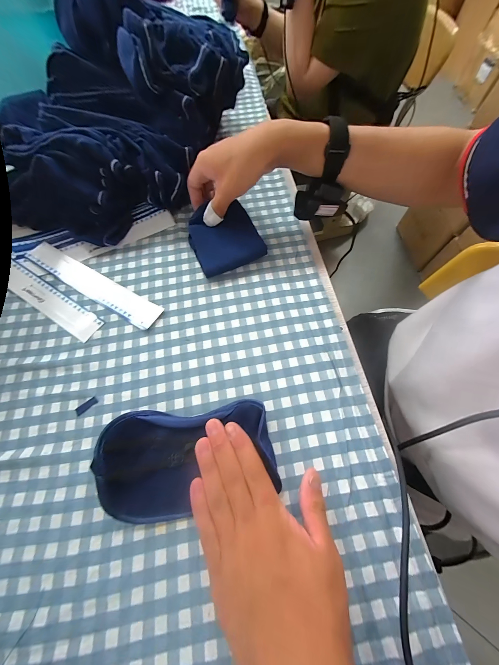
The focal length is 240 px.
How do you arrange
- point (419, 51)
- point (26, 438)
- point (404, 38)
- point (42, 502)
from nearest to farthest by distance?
1. point (42, 502)
2. point (26, 438)
3. point (404, 38)
4. point (419, 51)

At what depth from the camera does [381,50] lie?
0.63 m

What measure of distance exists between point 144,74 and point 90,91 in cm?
9.7

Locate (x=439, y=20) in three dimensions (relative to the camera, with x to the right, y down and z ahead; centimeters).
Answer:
(57.1, -93.6, 70.9)

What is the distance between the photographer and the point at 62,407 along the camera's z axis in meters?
0.25

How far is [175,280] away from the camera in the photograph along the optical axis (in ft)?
1.04

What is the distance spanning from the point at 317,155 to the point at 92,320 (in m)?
0.33

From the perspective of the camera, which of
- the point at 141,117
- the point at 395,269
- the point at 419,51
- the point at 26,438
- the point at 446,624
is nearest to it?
the point at 446,624

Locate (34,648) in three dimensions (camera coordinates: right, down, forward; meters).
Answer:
(-0.163, 0.240, 0.179)

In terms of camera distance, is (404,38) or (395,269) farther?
(395,269)

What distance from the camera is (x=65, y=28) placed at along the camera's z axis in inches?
11.97

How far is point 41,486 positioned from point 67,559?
6.7cm

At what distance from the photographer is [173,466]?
218 millimetres

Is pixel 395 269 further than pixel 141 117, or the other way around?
pixel 395 269

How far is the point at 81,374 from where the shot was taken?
0.27 m

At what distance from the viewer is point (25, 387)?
0.859 ft

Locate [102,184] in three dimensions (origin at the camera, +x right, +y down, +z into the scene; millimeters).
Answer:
(-195, -196, 312)

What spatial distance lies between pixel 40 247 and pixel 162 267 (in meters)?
0.18

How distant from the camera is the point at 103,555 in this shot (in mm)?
201

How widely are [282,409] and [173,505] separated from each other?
0.13m

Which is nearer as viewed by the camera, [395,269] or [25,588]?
[25,588]

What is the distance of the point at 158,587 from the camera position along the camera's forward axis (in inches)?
7.59

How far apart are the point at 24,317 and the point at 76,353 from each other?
3.79 inches
